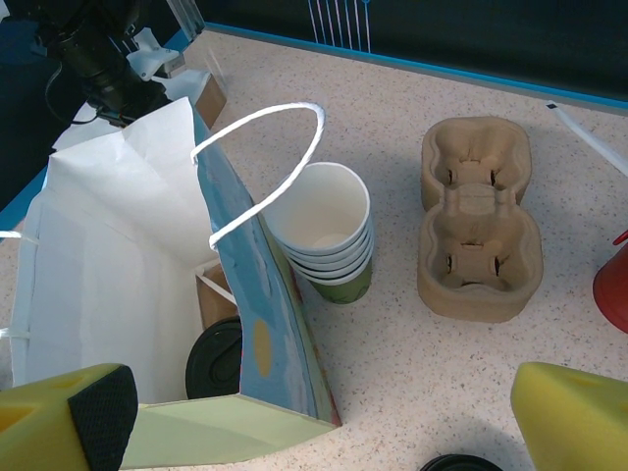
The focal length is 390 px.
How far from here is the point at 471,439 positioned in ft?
1.20

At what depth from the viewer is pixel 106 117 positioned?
49.8cm

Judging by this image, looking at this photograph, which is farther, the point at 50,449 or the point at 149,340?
the point at 149,340

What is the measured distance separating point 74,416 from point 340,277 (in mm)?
291

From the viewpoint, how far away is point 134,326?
315mm

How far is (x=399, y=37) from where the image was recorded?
62.3cm

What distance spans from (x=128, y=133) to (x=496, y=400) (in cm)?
40.3

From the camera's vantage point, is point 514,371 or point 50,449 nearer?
point 50,449

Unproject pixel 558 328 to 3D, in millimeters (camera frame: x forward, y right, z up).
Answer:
(394, 252, -92)

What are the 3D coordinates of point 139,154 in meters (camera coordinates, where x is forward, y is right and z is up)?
(0.291, -0.133, 0.065)

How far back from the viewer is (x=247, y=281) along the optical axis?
0.701 feet

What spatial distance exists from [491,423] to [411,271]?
175 mm

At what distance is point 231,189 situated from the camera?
0.27 metres

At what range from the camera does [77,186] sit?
0.29 meters

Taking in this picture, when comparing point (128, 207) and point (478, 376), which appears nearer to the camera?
point (128, 207)

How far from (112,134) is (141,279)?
0.440 ft

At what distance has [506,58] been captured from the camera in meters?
0.56

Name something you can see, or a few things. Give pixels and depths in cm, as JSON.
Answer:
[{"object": "black lid", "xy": [213, 358], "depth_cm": 30.7}, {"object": "brown pulp cup carrier", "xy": [480, 230], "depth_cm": 38.1}]
